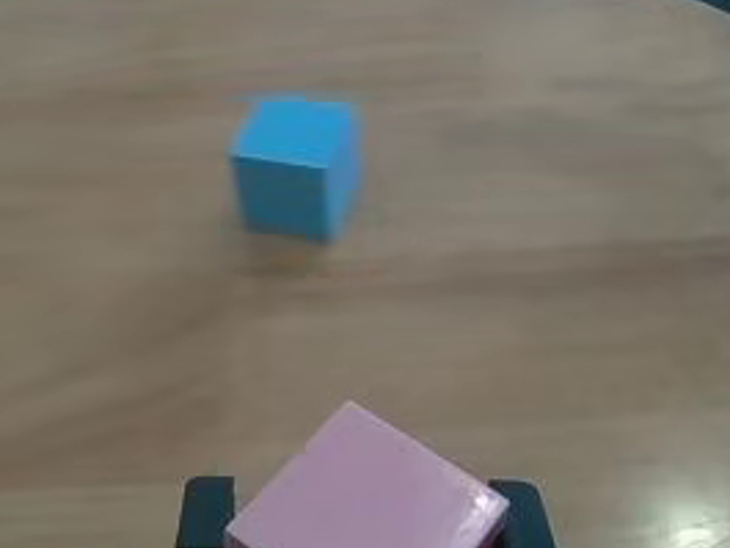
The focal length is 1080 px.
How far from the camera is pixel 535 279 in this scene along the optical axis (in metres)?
0.318

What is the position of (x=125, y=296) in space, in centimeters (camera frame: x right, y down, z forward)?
(-7.2, 0.7, 32.1)

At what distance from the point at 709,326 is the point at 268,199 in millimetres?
131

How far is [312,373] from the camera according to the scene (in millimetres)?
297

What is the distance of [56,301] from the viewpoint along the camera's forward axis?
12.59 inches

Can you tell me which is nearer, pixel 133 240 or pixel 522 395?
pixel 522 395

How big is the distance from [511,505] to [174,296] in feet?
0.556

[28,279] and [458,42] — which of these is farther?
[458,42]

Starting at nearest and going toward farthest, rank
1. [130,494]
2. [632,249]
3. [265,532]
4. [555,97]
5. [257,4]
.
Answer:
[265,532], [130,494], [632,249], [555,97], [257,4]

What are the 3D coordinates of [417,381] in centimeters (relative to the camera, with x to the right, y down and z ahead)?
(1.4, 2.9, 29.3)

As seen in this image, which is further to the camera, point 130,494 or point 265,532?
point 130,494

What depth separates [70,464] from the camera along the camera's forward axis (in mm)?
279

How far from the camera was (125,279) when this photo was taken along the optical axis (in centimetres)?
32.5

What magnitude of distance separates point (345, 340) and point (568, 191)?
0.298 feet

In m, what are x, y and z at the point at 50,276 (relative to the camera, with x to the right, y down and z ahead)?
(-0.097, 0.001, 0.328)

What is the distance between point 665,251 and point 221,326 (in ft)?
0.430

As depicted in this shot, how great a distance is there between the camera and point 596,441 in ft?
0.908

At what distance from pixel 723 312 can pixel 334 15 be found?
7.69 inches

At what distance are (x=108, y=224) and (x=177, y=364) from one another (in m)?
0.066

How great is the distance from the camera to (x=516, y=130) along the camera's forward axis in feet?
1.199

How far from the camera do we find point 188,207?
0.346 meters

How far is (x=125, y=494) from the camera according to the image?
0.271 meters

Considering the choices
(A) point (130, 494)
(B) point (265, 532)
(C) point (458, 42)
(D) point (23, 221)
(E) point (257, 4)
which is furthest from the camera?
(E) point (257, 4)
